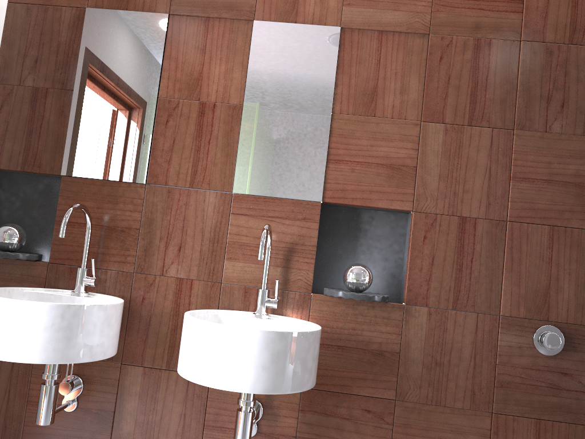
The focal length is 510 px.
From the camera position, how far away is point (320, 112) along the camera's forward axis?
5.88 feet

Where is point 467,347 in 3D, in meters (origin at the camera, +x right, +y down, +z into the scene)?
(0.58, 0.43, 1.69)

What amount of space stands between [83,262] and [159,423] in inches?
24.0

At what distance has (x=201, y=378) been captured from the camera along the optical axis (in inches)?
53.3

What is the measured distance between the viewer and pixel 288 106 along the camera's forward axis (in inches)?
70.9

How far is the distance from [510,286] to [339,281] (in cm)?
58

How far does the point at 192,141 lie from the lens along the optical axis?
182 cm

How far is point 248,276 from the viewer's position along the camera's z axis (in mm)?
1760

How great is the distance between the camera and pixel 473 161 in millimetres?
1744

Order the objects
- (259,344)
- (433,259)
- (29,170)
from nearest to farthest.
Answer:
(259,344), (433,259), (29,170)

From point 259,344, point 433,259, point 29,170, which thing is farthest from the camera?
point 29,170

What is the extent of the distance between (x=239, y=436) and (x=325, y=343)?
16.1 inches

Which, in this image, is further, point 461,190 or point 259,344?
point 461,190

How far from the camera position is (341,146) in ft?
5.85

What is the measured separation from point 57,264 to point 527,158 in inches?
66.3

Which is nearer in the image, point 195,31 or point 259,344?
point 259,344

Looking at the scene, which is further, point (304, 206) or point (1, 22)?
point (1, 22)

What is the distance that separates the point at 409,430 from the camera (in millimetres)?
1678

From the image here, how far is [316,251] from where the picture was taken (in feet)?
5.77

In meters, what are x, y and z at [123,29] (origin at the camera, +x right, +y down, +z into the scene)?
(-0.62, -0.70, 1.87)

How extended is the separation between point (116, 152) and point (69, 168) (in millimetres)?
181

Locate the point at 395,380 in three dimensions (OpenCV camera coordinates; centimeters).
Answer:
(35, 54, 170)

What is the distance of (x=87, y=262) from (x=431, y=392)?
127 cm
